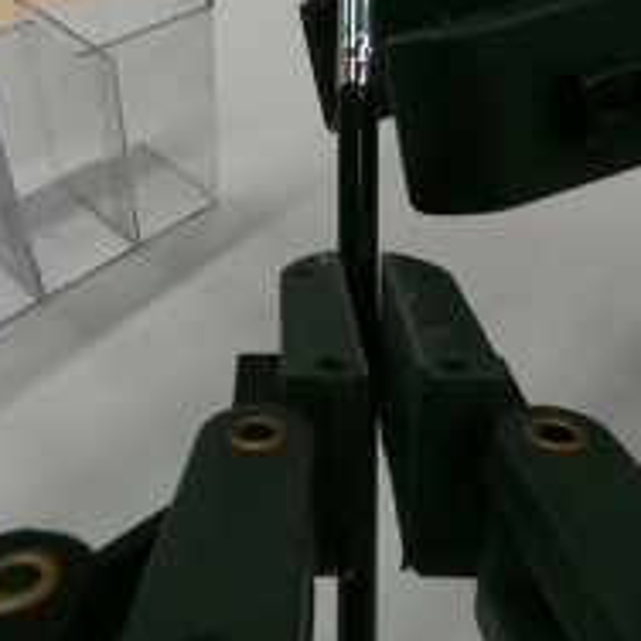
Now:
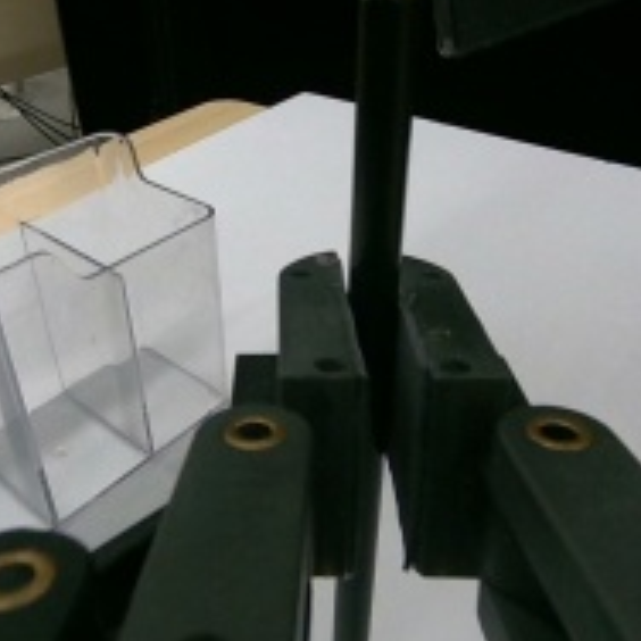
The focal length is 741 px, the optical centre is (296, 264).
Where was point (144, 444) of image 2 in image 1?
[132, 235]
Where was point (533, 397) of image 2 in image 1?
[520, 231]
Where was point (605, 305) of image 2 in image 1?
hidden
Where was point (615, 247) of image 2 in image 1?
hidden
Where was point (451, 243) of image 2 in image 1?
hidden
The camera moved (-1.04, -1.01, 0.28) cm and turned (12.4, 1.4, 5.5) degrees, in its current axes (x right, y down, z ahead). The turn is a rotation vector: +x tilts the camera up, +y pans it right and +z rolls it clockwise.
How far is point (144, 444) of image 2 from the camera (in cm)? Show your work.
In image 1: (132, 235)
Lens distortion: small
With the camera's turn undone = (132, 235) rotated by (-12.4, -1.4, -5.5) degrees = (116, 414)
Parallax in y = 414 - 444 = -30 px
Pixels from centre = 414 - 264 = 150 px
Depth = (focal length * move down - pixels from centre * move ahead) / parallax = (741 * (-1.01) - 150 * 0.28) / (-30) = (-748.41 - 42) / (-30) = -790.41 / (-30) = 26.3 cm
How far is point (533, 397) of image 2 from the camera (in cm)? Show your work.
In image 1: (520, 231)
Lens distortion: small
With the camera's turn undone = (520, 231) rotated by (-12.4, -1.4, -5.5) degrees = (506, 371)
Parallax in x = 506 - 533 = -27 px
Pixels from centre = 506 - 296 = 210 px
Depth = (focal length * move right - pixels from centre * move ahead) / parallax = (741 * (-1.04) - 210 * 0.28) / (-27) = (-770.64 - 58.8) / (-27) = -829.44 / (-27) = 30.7 cm
